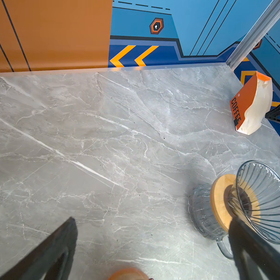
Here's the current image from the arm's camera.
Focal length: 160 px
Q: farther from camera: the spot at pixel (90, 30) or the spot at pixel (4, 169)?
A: The spot at pixel (90, 30)
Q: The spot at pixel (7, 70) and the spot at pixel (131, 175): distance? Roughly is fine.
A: About 0.39 m
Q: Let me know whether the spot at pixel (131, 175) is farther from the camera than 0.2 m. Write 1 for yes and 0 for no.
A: 1
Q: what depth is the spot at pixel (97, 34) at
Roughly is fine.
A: About 0.42 m
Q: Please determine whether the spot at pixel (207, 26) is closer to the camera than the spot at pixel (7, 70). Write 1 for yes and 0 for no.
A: 0
